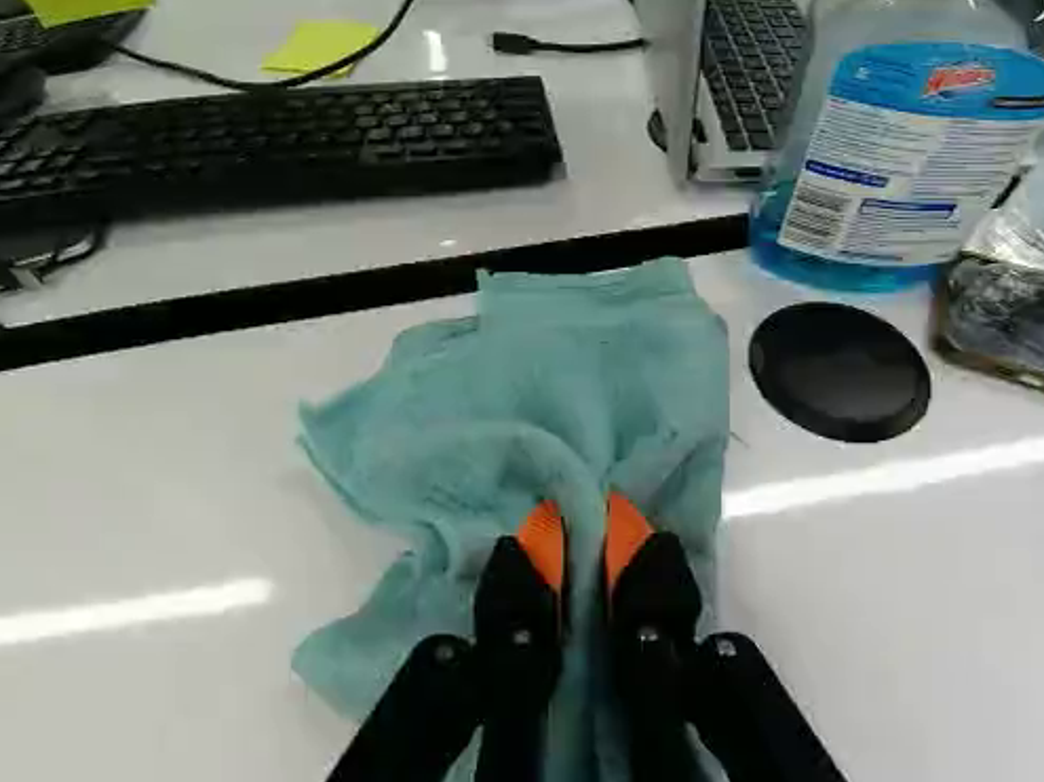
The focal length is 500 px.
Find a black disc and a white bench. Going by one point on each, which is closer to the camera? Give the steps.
Black disc: at (840, 372), depth ≈ 25.7 cm
White bench: at (121, 755), depth ≈ 17.3 cm
Depths: 17.3 < 25.7
Closer: white bench
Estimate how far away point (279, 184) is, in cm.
31.0
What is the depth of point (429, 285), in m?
0.298
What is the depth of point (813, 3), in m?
0.213
